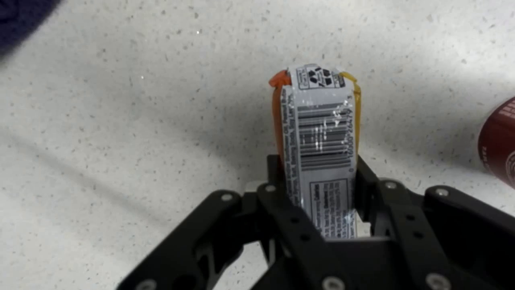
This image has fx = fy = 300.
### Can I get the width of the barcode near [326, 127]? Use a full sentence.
For the barcode near [326, 127], the width is 2.6cm.

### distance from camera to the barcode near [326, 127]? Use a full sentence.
From the viewpoint of this photo, the barcode near [326, 127] is 14.2cm away.

